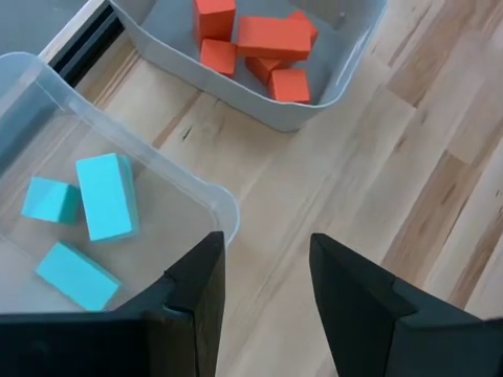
To shift a digital zoom from framing the orange bar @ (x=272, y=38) to framing the light blue block @ (x=68, y=268), which horizontal direction must the view pan in the image, left or right? -> left
The orange bar is not as close as the light blue block @ (x=68, y=268) to which side edge of the photo, right or left? -> left
Suppose you tipped the photo onto its side so its top edge faced right. Which of the light blue block @ (x=68, y=268) or the orange bar would sit nearer the left edge? -> the light blue block
